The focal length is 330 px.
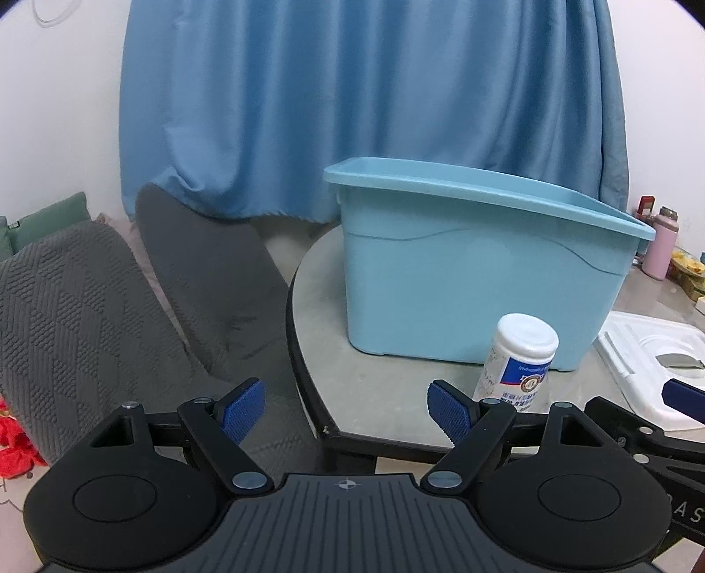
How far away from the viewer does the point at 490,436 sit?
0.252 ft

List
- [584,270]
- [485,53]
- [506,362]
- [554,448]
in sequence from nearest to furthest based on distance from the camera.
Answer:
1. [554,448]
2. [506,362]
3. [584,270]
4. [485,53]

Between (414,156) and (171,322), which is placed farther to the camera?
(414,156)

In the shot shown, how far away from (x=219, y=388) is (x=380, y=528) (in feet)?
2.234

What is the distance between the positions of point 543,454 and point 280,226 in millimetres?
1040

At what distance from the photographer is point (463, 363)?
1.017ft

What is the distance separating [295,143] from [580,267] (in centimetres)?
79.1

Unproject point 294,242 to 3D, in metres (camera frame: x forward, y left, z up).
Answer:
(1.052, 0.179, 0.209)

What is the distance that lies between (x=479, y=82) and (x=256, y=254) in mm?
775

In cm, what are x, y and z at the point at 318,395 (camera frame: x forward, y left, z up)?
(27.5, 2.6, -7.5)

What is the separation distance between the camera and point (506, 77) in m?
0.587

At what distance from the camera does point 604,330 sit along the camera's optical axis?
341mm

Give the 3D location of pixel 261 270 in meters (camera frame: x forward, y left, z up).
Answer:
(0.948, 0.258, 0.107)

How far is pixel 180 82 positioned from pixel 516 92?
2.906ft

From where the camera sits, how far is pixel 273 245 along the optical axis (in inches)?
41.52

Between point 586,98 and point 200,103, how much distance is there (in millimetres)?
1019

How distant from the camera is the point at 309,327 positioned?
36.2cm

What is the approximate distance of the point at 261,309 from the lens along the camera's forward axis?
92.5 cm

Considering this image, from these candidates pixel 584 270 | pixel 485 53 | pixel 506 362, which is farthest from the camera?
pixel 485 53

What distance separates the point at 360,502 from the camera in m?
0.054

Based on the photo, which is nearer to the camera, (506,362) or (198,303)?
(506,362)

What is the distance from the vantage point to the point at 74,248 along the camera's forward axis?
1.396ft

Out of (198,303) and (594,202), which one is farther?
(198,303)
